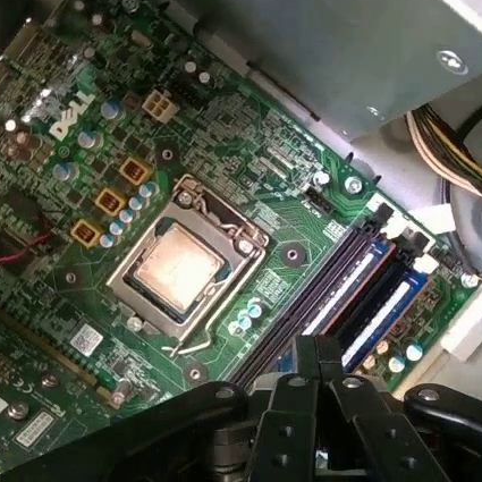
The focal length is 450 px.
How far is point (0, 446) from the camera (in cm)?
15.3
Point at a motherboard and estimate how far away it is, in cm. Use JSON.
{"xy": [148, 227], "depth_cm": 20.8}
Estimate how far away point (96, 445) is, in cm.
8.4
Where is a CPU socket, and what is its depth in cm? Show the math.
Position in the image: (199, 252)
Opposite edges: (145, 320), (230, 207)
Span in the image = √((230 − 145)² + (320 − 207)²) = 141 px
True span ≈ 6.7 cm
Depth = focal length × true span ÷ span in the image = 450 × 6.7 ÷ 141 = 21.4 cm
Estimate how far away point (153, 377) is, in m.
0.217
